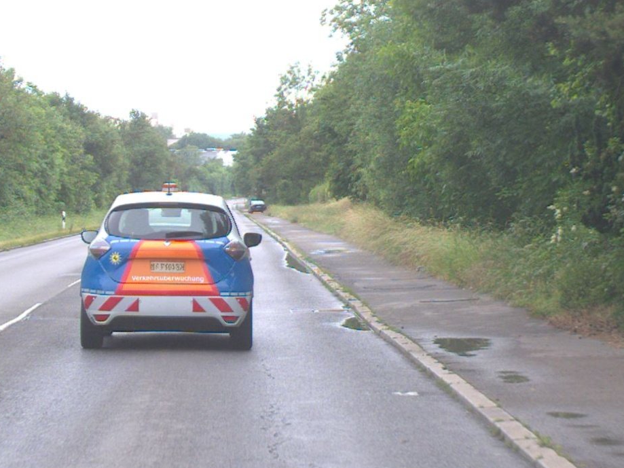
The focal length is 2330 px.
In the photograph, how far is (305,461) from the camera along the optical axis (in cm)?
1335

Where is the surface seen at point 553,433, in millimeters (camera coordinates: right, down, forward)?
(1473, 1207, 14281)

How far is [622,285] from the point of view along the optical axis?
75.8ft

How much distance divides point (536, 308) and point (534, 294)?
1.96 m

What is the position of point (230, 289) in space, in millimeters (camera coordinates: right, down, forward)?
(-765, 513, 21825)

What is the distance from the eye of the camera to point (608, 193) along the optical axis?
86.6 feet

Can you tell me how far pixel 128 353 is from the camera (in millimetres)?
21844

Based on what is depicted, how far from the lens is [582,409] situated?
51.4 ft

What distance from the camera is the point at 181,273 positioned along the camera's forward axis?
2181 cm

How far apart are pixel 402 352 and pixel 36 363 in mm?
3972

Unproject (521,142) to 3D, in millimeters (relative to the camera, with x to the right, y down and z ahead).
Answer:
(2910, -1256, 32400)

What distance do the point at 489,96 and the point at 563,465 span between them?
19.6 m

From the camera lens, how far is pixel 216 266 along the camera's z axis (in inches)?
861

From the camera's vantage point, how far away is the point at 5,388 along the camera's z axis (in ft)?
59.8

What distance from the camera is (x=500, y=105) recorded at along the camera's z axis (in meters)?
32.7

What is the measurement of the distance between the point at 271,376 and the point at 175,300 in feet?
8.45

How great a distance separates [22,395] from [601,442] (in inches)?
218

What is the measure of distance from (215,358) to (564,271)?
7854 millimetres
